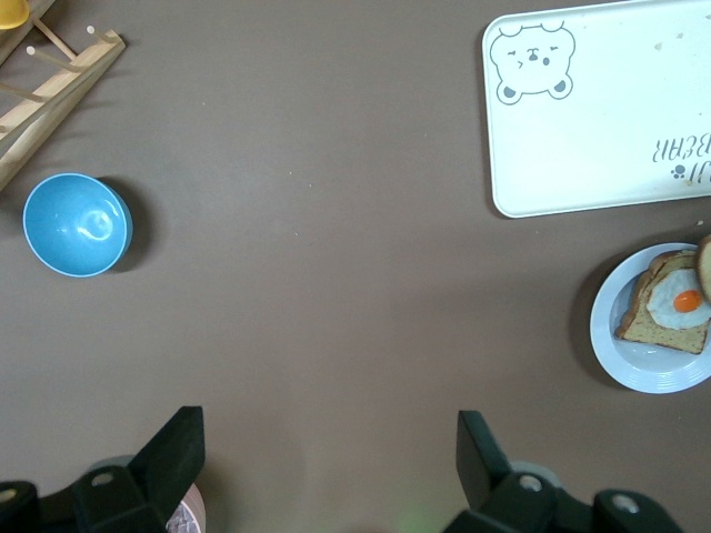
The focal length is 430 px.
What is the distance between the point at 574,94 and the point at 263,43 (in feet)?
1.41

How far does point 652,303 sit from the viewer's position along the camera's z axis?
1.944ft

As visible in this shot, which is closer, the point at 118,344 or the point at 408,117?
the point at 408,117

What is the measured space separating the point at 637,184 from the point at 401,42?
38.6 centimetres

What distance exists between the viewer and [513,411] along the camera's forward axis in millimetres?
658

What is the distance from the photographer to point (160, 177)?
1.960 feet

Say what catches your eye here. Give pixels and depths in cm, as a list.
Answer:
- plate (621, 366): 62.0 cm
- egg slice (673, 305): 58.8 cm

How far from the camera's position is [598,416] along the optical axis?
2.170 feet

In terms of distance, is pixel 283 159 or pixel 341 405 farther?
pixel 341 405

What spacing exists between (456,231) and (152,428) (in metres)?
0.54

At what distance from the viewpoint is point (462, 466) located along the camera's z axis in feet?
0.46

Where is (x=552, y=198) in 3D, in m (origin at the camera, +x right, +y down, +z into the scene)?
(0.274, -0.104, 0.607)

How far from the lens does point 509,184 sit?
603 millimetres

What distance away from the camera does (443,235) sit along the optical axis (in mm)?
616

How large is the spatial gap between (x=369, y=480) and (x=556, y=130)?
588 millimetres

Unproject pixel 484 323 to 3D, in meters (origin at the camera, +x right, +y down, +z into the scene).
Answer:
(0.186, 0.077, 0.636)

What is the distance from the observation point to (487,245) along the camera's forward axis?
619mm

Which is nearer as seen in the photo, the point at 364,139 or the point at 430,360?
the point at 364,139
